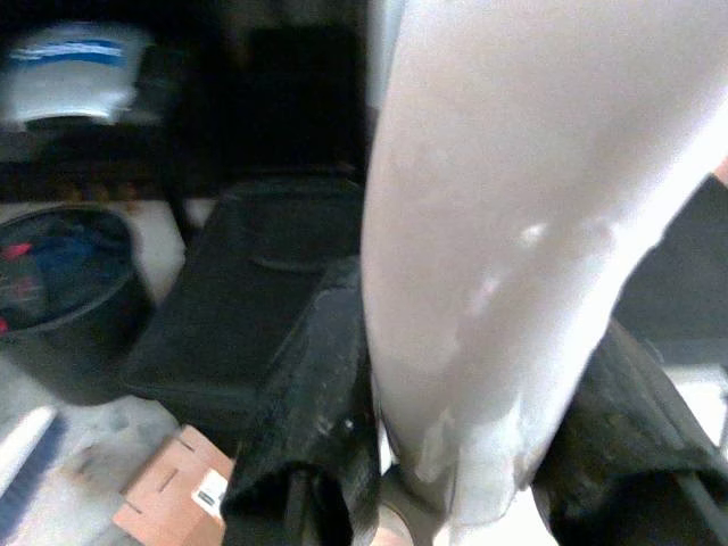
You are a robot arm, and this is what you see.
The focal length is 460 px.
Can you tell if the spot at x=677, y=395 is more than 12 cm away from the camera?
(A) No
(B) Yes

A

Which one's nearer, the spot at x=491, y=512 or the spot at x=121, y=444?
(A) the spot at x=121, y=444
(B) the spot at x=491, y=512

B

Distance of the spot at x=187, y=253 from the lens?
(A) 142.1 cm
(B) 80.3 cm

B

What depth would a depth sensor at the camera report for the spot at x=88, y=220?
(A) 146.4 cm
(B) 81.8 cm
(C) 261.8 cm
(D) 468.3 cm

B

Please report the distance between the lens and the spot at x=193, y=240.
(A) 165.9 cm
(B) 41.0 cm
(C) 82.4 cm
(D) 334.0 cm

C

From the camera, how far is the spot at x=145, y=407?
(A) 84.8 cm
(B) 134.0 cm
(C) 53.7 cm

A

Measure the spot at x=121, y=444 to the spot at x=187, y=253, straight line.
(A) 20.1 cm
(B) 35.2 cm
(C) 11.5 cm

B

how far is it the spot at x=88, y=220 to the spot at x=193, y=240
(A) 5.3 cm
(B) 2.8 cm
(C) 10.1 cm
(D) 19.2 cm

D

